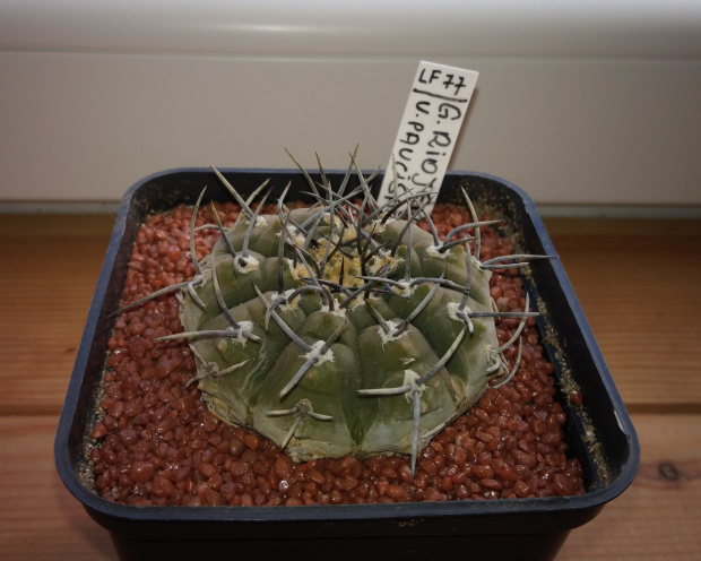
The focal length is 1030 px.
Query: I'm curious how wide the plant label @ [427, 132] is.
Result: 1.3 centimeters
